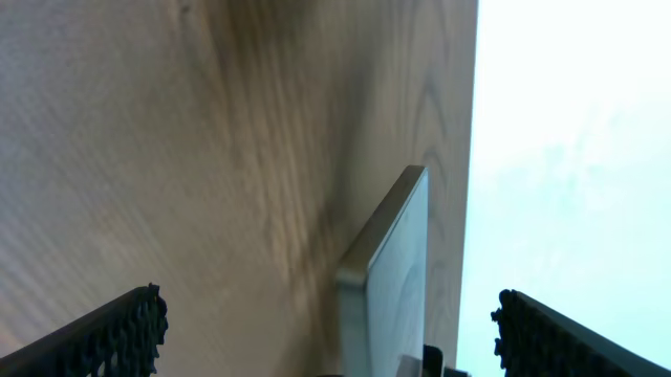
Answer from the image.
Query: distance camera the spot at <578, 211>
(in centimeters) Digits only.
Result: 45.4
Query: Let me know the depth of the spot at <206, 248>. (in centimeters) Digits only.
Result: 28.4
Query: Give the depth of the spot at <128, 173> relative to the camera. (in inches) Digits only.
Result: 8.8
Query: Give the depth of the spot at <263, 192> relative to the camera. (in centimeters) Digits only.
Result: 30.2
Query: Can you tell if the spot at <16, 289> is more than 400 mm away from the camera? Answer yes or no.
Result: No
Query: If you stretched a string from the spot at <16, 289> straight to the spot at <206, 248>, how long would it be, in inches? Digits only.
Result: 4.6
